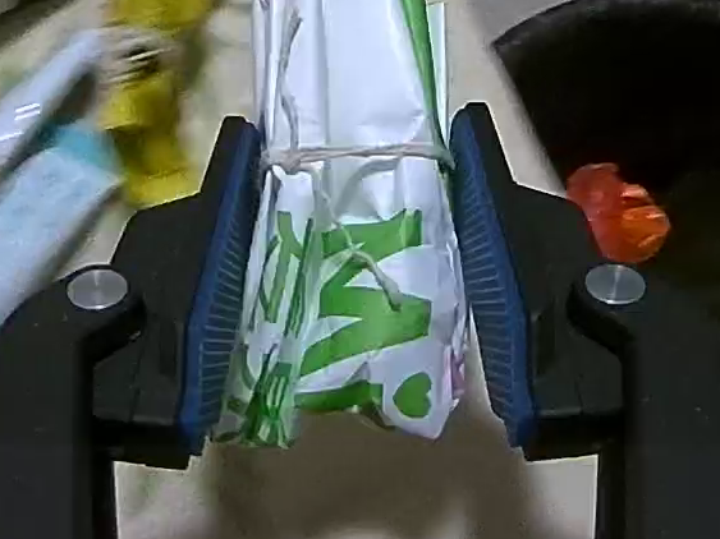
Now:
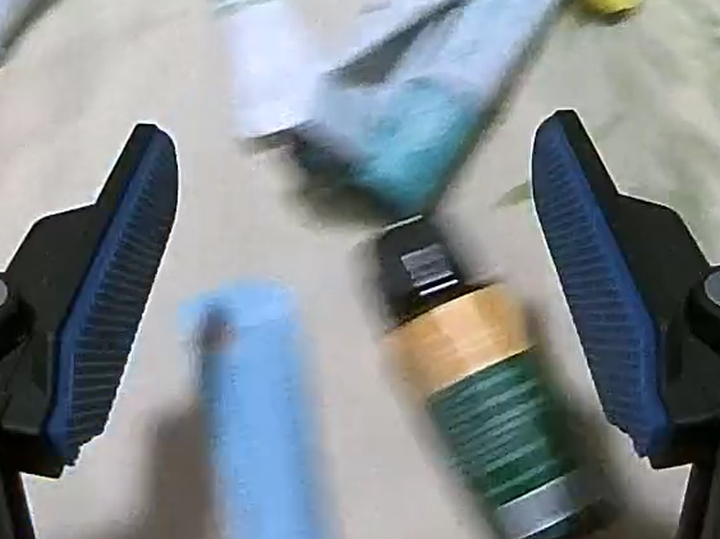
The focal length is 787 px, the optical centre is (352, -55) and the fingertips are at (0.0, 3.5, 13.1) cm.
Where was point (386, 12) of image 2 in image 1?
out of view
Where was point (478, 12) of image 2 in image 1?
[4, 216]
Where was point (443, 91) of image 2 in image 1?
out of view
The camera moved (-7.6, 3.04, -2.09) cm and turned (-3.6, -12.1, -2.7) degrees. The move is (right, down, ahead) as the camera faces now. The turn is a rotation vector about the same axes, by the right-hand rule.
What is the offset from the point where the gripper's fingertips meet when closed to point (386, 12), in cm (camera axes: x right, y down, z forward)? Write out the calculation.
Same point in image 1: out of view, so can't triangulate
Estimated depth: about 18.3 cm
Right of the camera = (x - centre x) * depth / focal length = (386 - 352) * 18.3 / 787 = 0.8 cm
Down from the camera = (y - centre y) * depth / focal length = (12 - (-55)) * 18.3 / 787 = 1.6 cm
Offset = (right, down, depth) - fingertips = (0.8, 1.6, 18.3) - (0.0, 3.5, 13.1) = (0.8, -1.9, 5.2) cm
Between the fingers? no
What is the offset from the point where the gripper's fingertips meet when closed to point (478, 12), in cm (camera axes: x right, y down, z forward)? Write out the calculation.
Same point in image 1: (4, 216)
Lens distortion: too large to triangulate
Estimated depth: about 19.1 cm
Right of the camera = (x - centre x) * depth / focal length = (478 - 352) * 19.1 / 787 = 3.1 cm
Down from the camera = (y - centre y) * depth / focal length = (12 - (-55)) * 19.1 / 787 = 1.6 cm
Offset = (right, down, depth) - fingertips = (3.1, 1.6, 19.1) - (0.0, 3.5, 13.1) = (3.1, -1.9, 6.0) cm
Between the fingers? no
